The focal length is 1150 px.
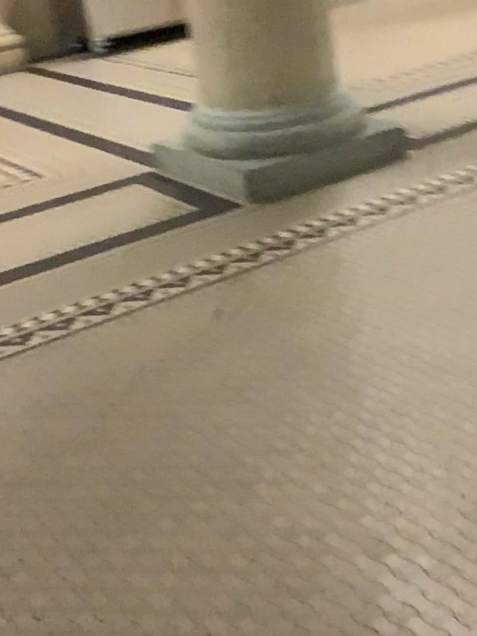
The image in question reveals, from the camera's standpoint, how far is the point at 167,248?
3.63 metres

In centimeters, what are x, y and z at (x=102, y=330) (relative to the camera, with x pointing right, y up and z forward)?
(-36, -3, 314)

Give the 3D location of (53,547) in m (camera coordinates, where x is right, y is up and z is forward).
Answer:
(-0.34, -0.42, 2.22)

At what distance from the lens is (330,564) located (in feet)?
6.68

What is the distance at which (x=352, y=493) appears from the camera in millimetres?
2225

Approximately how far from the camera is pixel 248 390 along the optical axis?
2679 millimetres

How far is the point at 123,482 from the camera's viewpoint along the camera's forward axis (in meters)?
2.40

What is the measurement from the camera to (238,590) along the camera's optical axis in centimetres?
201

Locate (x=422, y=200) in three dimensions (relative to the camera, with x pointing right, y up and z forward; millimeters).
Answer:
(593, 377, 3689)

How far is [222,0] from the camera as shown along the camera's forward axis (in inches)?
157

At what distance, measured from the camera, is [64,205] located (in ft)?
13.8

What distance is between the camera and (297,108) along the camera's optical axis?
420 centimetres
